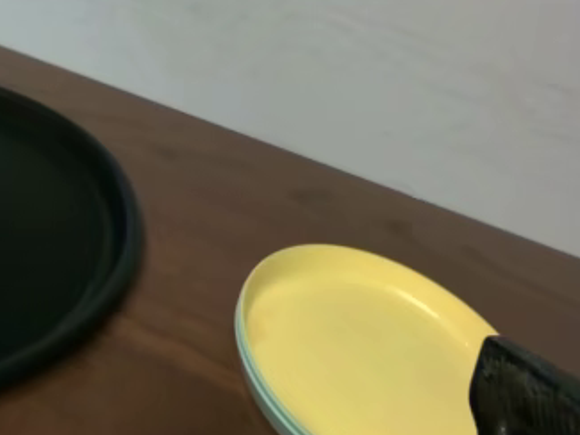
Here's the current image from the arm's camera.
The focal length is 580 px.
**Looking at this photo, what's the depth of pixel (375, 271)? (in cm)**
44.6

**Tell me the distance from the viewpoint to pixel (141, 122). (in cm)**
57.2

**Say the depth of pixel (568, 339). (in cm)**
50.9

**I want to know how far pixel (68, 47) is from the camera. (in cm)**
59.7

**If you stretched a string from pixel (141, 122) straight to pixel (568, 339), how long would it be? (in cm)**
41.6

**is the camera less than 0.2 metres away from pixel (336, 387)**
Nope.

